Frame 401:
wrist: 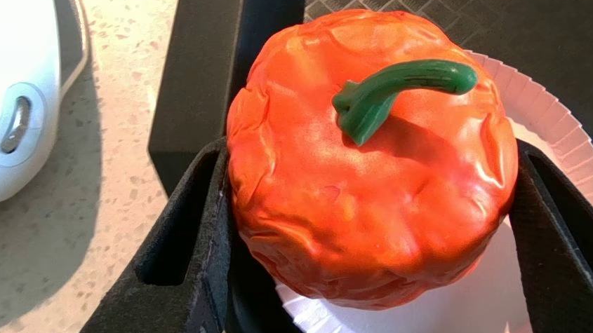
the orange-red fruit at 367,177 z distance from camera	3.6 in
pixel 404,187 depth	3.5 in
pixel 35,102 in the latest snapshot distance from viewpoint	6.2 in
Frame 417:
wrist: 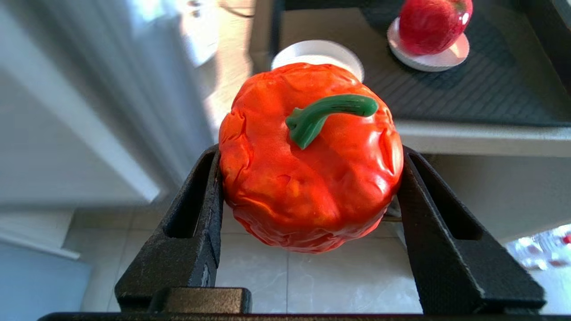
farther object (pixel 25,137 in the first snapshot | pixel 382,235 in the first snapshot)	pixel 25,137 in the first snapshot
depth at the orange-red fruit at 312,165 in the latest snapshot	3.6 in
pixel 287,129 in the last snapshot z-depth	3.8 in
